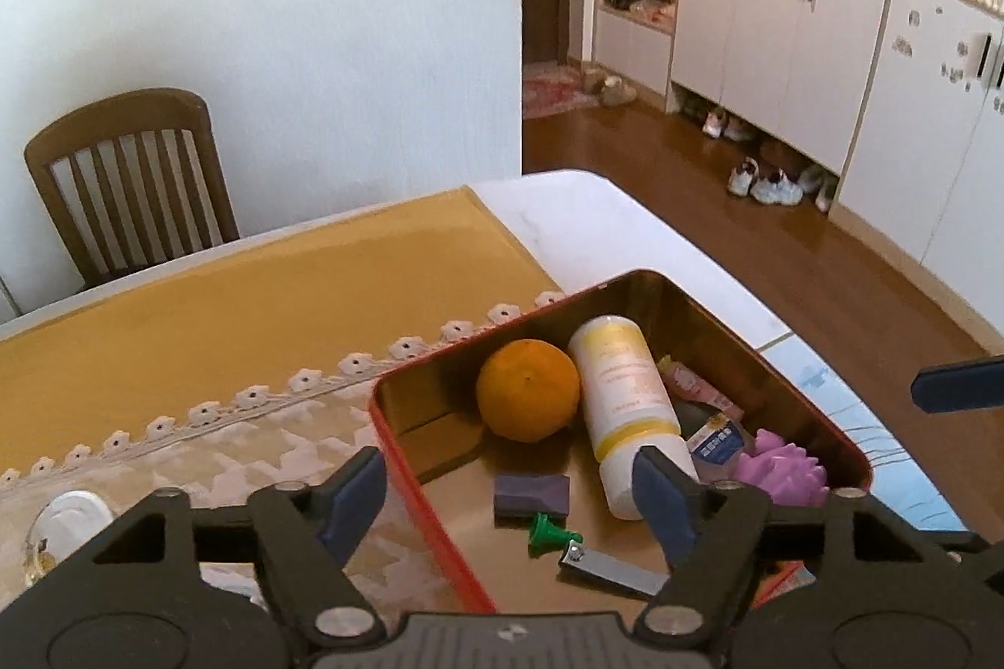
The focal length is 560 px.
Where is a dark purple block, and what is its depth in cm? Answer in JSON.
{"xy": [522, 498], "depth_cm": 25.9}
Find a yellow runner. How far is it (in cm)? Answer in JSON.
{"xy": [256, 315], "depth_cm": 38.2}
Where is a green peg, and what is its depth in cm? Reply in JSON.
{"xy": [546, 535], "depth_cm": 25.2}
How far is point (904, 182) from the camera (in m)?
1.461
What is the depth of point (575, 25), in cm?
268.8
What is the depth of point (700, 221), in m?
1.806
